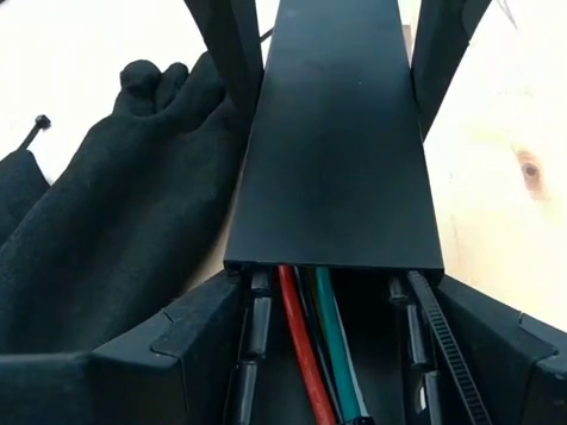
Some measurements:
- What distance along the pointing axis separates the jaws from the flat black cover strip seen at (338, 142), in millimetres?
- approx. 20 mm
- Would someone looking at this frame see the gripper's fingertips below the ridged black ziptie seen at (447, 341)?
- no
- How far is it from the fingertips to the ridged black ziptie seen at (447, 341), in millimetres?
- approx. 35 mm
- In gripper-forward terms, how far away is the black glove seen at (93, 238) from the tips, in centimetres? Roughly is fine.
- approx. 4 cm
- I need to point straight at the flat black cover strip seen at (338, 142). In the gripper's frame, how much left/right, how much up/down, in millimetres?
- 2 mm right and 37 mm up
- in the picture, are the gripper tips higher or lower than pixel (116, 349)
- higher
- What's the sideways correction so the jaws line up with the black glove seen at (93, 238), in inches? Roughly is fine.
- 4 in left
